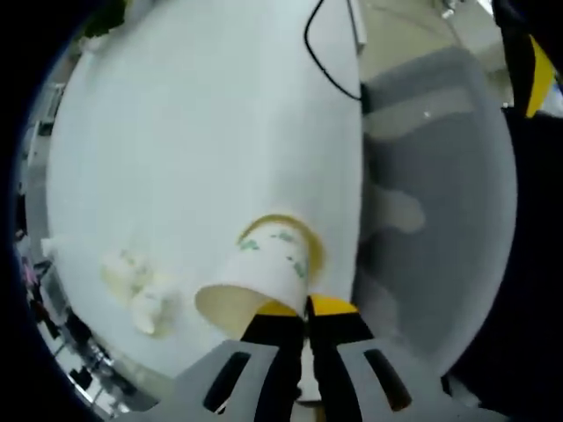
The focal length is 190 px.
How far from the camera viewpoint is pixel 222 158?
206 millimetres

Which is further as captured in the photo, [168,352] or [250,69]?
[168,352]

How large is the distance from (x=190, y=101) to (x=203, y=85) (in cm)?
2.8

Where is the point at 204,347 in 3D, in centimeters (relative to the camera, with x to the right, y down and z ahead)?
(-18.3, 25.2, 26.0)

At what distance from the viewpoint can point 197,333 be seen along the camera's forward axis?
0.253 m

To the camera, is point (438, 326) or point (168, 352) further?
point (168, 352)

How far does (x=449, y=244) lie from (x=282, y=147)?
24.9 cm

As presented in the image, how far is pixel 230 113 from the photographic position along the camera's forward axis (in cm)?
19.8

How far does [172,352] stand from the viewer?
0.259 metres

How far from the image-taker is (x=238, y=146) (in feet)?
0.682

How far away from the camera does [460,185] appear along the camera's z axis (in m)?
0.166

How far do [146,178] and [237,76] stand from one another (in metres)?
0.187

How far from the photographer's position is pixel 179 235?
217mm

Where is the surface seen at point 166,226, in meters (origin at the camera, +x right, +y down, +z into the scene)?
(-0.185, 0.014, 0.213)

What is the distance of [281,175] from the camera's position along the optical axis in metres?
0.225

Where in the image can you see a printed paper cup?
[264,277]

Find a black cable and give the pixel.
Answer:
(322, 68)

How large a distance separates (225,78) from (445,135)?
0.972 ft
